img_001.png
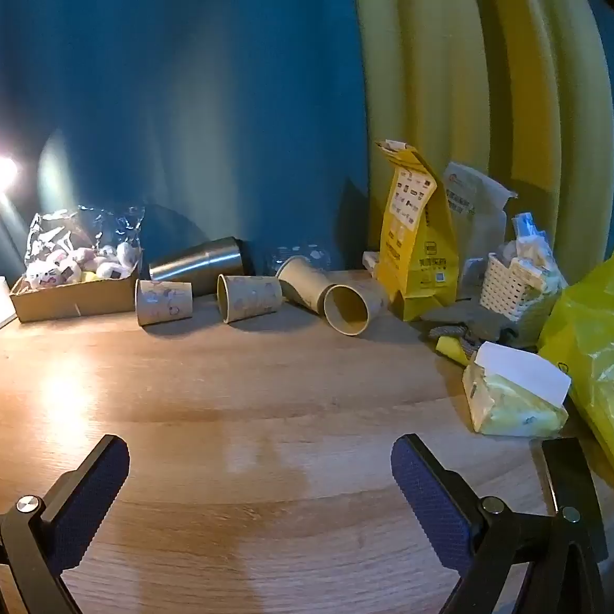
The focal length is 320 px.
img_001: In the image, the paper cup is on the left.
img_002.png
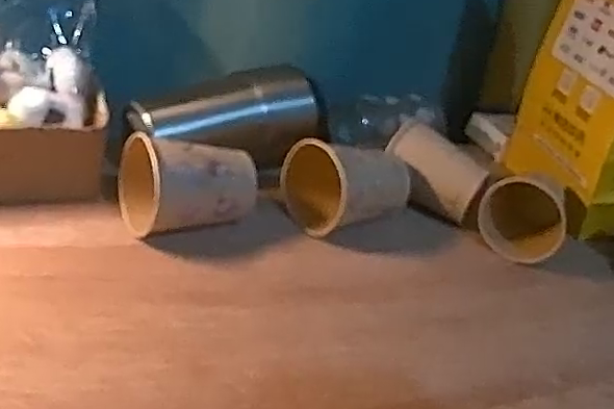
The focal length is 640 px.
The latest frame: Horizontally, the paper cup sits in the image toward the left.
